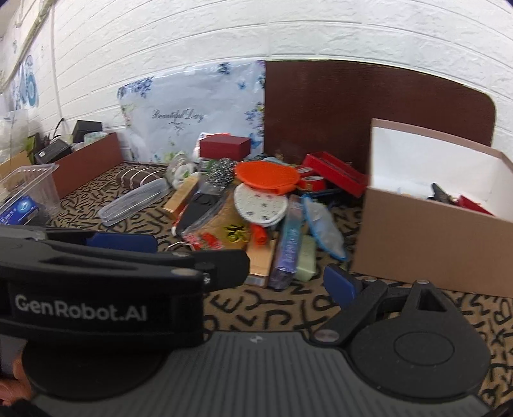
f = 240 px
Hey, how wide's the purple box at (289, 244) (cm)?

2.6 cm

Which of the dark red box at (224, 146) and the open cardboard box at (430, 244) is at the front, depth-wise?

The open cardboard box

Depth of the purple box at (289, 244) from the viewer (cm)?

27.5 cm

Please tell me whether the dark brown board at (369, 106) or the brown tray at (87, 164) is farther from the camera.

The brown tray

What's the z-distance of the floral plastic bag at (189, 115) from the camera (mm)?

543 mm

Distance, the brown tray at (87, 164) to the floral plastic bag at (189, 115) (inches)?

13.9 in

